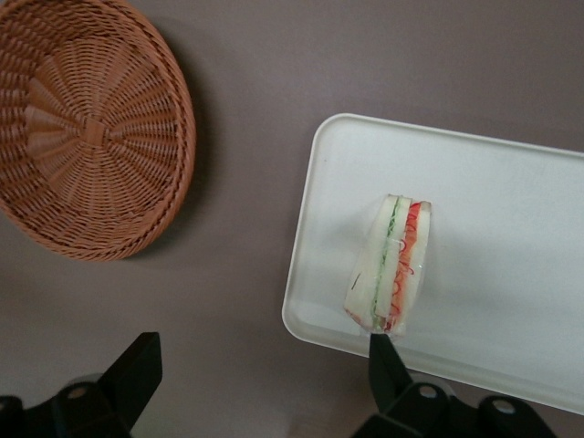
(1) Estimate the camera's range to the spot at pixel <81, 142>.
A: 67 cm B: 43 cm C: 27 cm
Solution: B
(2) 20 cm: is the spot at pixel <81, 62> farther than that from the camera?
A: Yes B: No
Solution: A
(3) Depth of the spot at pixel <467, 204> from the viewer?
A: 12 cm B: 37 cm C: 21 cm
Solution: B
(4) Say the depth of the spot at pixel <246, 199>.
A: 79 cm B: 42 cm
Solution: B
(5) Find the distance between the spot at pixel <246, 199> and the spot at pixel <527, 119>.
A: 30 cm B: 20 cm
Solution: A
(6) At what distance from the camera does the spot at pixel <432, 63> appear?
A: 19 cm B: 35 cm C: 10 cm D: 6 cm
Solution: B
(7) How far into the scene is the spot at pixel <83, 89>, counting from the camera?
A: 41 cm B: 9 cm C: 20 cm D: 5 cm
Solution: A
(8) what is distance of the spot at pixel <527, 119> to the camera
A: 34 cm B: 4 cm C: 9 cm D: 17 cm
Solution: A
